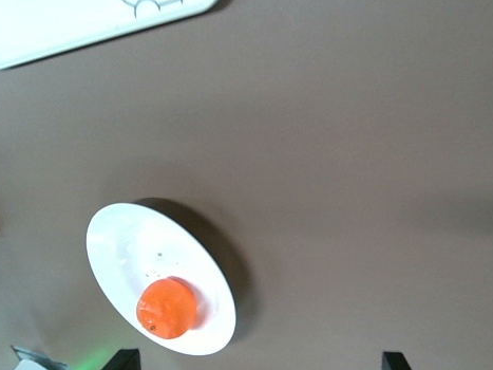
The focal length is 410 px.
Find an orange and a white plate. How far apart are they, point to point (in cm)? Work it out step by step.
Orange: at (166, 306), depth ≈ 48.5 cm
White plate: at (137, 247), depth ≈ 52.7 cm
Offset across the image ≈ 8.2 cm
Depth offset = 52.7 − 48.5 = 4.2 cm
Total distance = √(offset across the image² + depth offset²) = √(8.2² + 4.2²) = 9.2 cm
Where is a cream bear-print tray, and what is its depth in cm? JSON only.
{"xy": [22, 10], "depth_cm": 42.8}
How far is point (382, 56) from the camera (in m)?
0.303
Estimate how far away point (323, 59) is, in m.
0.323
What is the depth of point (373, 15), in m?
0.293
